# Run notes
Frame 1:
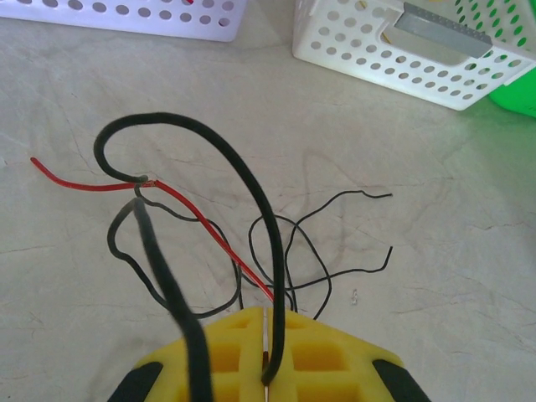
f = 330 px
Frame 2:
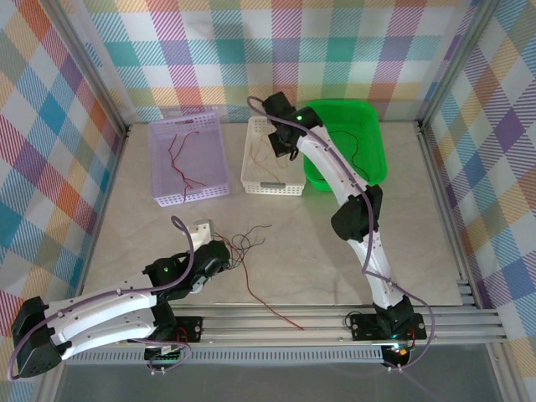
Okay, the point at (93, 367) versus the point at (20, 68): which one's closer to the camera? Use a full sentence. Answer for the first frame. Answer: Of the point at (93, 367) and the point at (20, 68), the one in front from the camera's view is the point at (93, 367).
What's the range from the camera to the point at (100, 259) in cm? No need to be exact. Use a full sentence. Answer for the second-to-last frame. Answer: The depth of the point at (100, 259) is 19 cm.
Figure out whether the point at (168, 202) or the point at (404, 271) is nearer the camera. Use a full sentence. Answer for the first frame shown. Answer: Of the point at (168, 202) and the point at (404, 271), the one nearer the lens is the point at (168, 202).
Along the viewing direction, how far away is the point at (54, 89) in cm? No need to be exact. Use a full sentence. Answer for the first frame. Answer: The distance between the lens and the point at (54, 89) is 22 cm.
